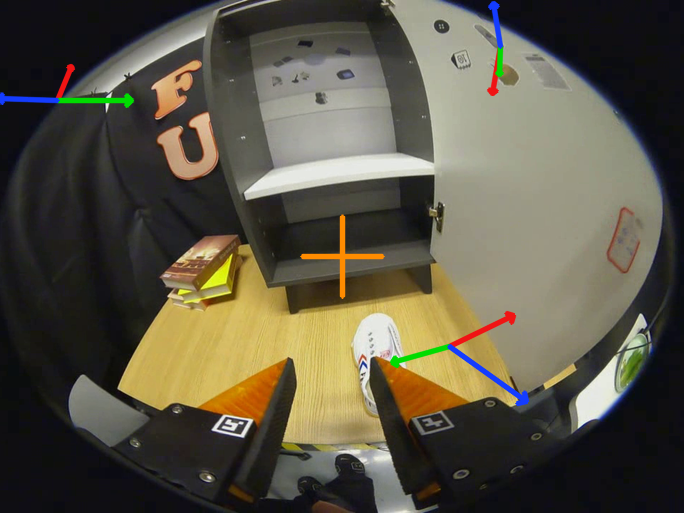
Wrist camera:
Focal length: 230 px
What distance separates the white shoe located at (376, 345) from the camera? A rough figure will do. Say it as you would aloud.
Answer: thirty-five centimetres
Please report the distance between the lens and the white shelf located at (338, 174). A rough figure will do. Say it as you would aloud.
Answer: thirty-five centimetres
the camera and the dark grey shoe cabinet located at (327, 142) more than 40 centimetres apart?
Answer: yes
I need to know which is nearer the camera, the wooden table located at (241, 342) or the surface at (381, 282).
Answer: the wooden table located at (241, 342)
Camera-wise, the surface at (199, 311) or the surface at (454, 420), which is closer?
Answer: the surface at (454, 420)
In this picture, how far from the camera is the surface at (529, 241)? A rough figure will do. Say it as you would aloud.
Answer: eighteen centimetres
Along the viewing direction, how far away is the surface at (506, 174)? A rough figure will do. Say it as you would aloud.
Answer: eighteen centimetres
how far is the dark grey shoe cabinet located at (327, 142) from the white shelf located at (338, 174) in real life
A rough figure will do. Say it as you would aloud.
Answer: twenty-seven centimetres
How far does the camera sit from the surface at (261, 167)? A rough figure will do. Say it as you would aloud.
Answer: forty-five centimetres
